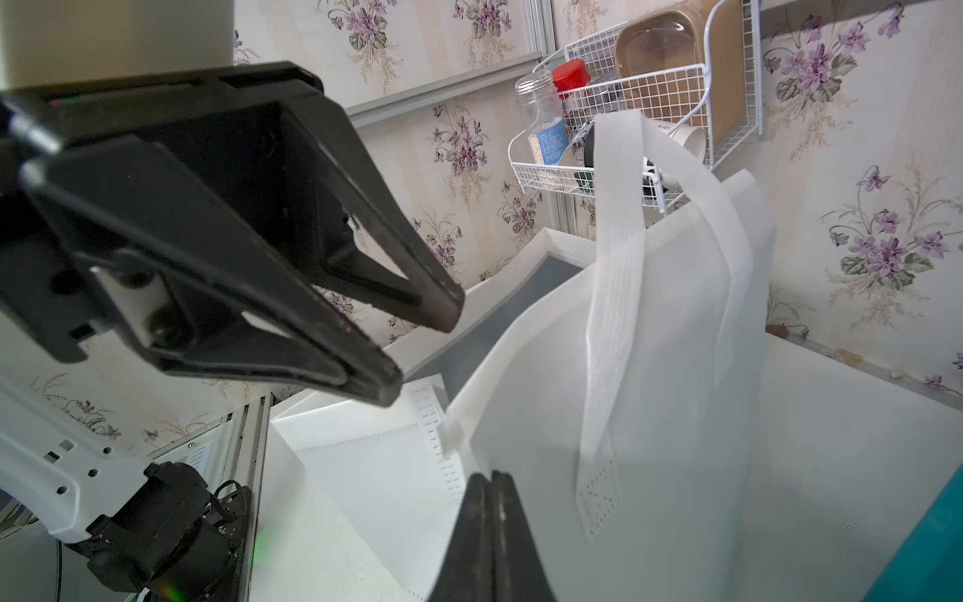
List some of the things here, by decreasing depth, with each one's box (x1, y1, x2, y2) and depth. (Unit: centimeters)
red lid jar: [552, 59, 591, 92]; 52.2 cm
clear jar with blue label: [515, 69, 569, 165]; 51.0 cm
white wire basket: [508, 0, 762, 214]; 38.8 cm
brown plastic container: [615, 0, 745, 141]; 37.3 cm

